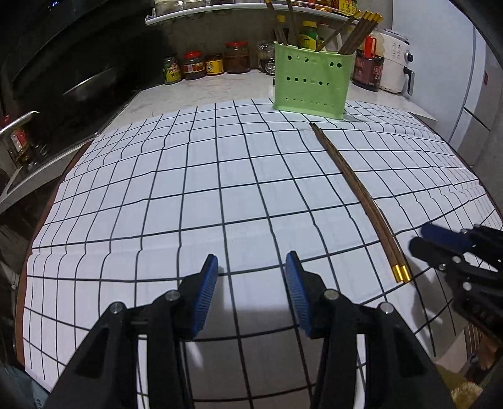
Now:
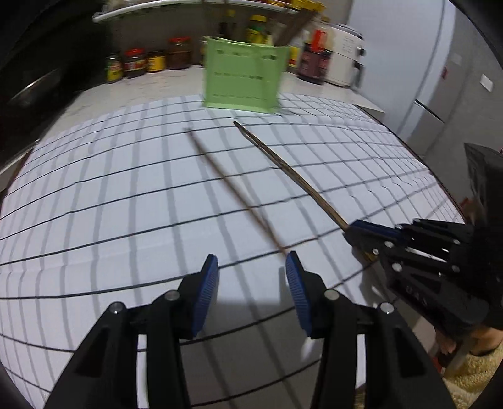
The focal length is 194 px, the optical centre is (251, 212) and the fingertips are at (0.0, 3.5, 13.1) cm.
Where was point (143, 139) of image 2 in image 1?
[218, 136]
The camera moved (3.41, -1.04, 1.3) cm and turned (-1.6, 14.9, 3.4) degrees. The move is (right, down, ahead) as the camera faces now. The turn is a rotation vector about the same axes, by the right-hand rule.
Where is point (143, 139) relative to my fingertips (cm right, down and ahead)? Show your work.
Same point in image 1: (218, 136)
Lens distortion: too large to triangulate
Depth by eye ≈ 22.8 cm
Right of the camera ≈ -15.1 cm
Down from the camera ≈ -10.2 cm
From the fingertips = (right, down, depth) - fingertips = (-15.1, -10.2, 22.8) - (0.0, 3.5, 13.1) = (-15.1, -13.7, 9.7) cm
Between the fingers? no
